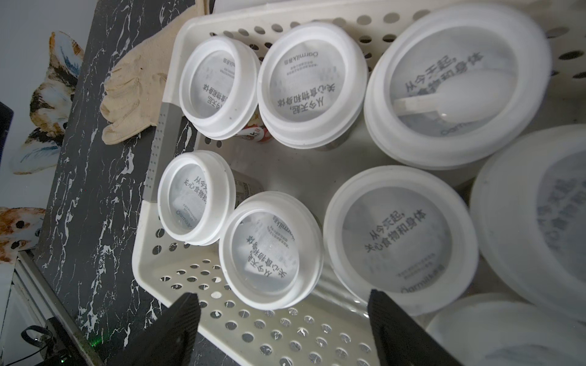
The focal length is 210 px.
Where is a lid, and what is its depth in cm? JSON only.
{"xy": [314, 69], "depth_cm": 13.0}
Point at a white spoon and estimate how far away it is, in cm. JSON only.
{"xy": [473, 95], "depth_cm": 9.7}
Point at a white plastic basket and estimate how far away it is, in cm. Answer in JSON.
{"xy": [326, 334], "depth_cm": 16.4}
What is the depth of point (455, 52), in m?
0.095
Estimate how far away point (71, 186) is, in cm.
40.0
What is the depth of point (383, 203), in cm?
10.6
